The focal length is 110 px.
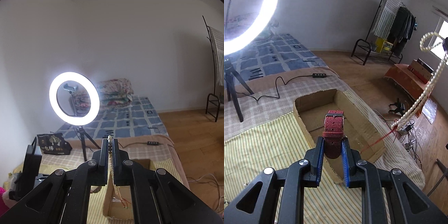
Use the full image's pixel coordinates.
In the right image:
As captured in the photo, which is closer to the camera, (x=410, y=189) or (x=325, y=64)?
(x=410, y=189)

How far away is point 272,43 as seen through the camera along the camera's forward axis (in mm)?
789

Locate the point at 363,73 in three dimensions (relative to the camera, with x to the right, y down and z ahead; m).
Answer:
(0.378, -0.539, 1.499)

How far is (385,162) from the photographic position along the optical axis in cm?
33.0

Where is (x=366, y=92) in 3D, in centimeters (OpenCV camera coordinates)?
(33.0, -20.9, 118.5)

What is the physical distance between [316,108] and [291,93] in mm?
125

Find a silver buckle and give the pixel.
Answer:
[334,115]

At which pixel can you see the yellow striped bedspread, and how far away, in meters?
(244, 152), 0.222 meters

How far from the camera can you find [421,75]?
1353 mm

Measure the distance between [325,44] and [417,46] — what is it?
7.377ft

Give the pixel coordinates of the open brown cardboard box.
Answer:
(361,113)

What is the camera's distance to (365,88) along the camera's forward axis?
121.9 centimetres

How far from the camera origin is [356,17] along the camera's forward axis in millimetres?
1462

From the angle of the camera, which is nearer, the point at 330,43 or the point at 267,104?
the point at 267,104

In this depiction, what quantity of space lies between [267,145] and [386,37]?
2324 millimetres

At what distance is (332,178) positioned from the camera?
24.9 centimetres

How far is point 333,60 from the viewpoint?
152.2 cm

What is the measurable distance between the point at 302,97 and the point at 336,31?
5.746 feet

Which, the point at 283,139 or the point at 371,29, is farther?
the point at 371,29

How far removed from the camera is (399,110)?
103.5 cm
